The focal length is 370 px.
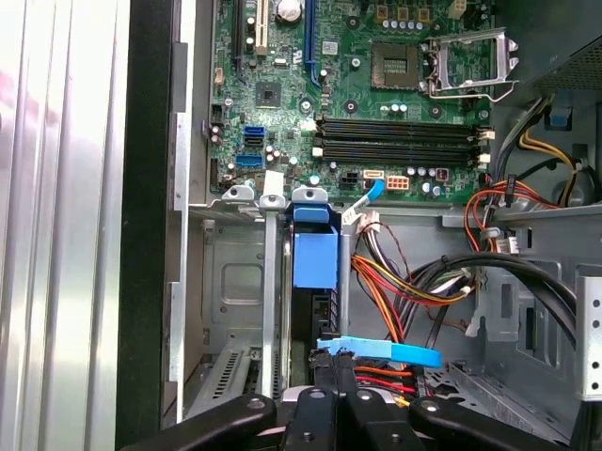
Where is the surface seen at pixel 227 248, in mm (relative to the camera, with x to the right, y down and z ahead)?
(-67, 17, 340)

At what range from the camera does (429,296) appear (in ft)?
0.877

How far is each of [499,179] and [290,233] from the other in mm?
227

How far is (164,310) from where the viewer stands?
0.166 m

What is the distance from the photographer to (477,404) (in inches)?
10.64

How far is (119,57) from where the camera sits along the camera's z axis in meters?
0.338

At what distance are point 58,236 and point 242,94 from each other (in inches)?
8.26

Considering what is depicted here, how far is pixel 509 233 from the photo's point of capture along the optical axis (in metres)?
0.295

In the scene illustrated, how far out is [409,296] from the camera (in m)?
0.273

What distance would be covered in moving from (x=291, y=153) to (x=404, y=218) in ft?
0.391

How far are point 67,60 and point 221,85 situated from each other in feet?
0.482

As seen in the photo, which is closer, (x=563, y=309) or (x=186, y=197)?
(x=186, y=197)

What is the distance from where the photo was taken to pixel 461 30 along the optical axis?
335 millimetres

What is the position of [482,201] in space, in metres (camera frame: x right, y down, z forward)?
(0.162, -0.026, 0.331)

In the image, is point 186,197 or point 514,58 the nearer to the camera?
point 186,197

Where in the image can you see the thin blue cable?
(386, 350)

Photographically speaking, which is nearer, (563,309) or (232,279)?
(563,309)

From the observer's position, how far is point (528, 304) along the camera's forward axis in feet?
1.108
